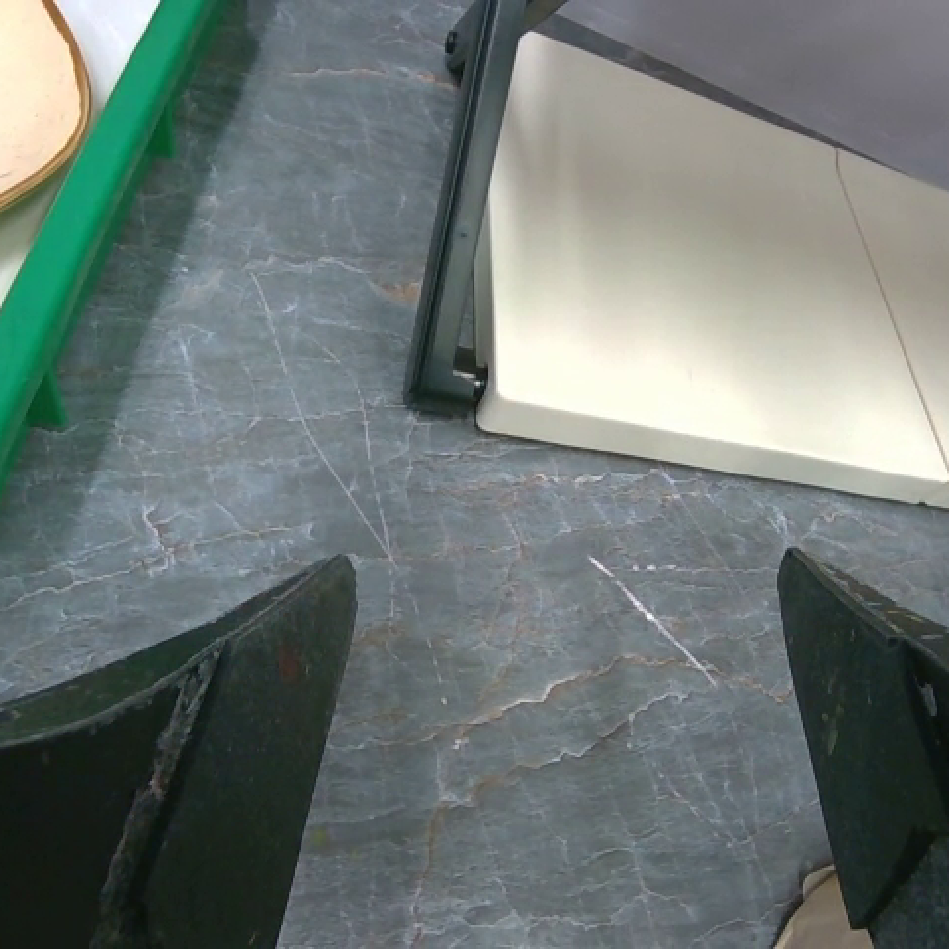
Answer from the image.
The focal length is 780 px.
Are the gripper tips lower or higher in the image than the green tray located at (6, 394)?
The gripper tips are lower in the image.
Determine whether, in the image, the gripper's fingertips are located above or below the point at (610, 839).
In the image, the gripper's fingertips are above the point at (610, 839).
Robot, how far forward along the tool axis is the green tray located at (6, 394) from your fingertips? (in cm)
I'd say 5.1 centimeters.
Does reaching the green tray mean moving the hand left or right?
I'm going with left.
